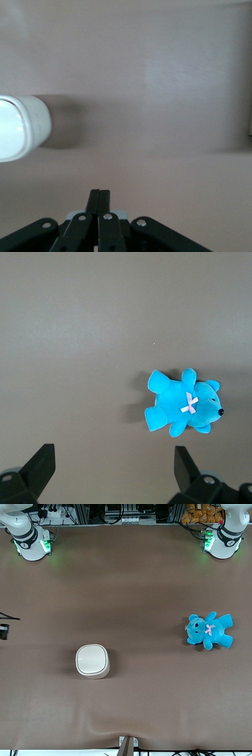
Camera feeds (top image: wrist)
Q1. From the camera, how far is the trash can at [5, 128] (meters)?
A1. 0.372

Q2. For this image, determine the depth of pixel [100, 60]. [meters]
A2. 0.481

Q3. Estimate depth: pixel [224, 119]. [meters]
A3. 0.503

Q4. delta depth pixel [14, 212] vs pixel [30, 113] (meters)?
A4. 0.159

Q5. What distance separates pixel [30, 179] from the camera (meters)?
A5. 0.536

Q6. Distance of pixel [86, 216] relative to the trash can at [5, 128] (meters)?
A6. 0.334

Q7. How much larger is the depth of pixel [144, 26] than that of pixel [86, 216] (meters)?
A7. 0.352

